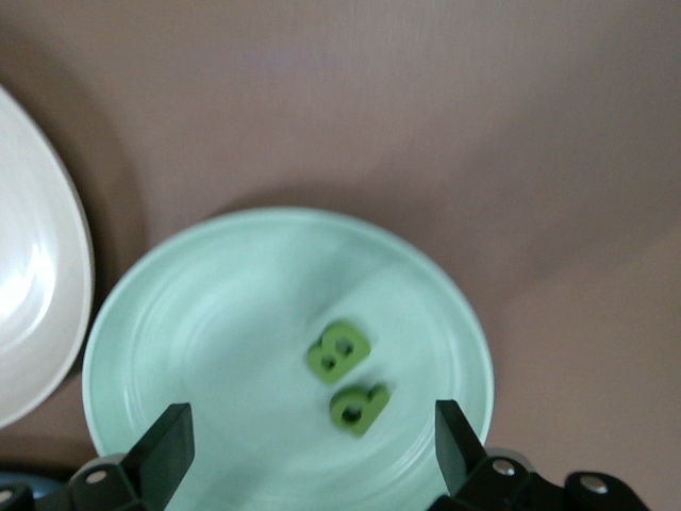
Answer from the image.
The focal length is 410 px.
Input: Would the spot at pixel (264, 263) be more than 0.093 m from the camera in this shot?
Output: yes
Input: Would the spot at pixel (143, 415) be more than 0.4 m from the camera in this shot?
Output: no
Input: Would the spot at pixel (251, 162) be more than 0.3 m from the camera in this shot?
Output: no
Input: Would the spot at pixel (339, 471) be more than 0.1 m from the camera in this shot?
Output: yes
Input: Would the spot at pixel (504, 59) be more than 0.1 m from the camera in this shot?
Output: yes
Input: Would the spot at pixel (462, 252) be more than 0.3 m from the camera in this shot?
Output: no
